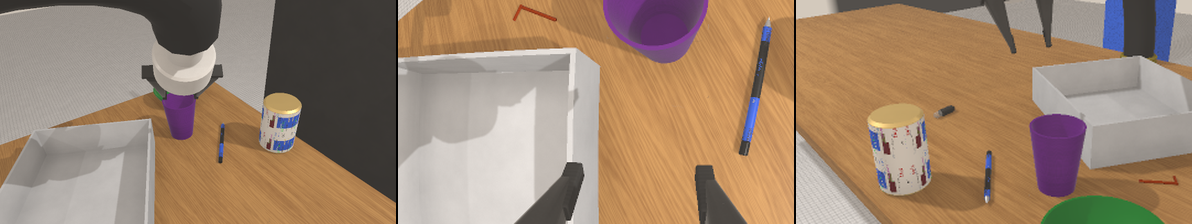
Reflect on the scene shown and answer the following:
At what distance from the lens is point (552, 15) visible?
1.093 feet

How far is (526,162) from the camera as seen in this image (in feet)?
1.073

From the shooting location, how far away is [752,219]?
0.265 meters

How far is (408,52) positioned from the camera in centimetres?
39.3

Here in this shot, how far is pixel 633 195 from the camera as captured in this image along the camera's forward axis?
29.8 cm

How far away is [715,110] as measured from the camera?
28.2 cm

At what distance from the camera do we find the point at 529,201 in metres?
0.324

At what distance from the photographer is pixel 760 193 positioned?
265 millimetres
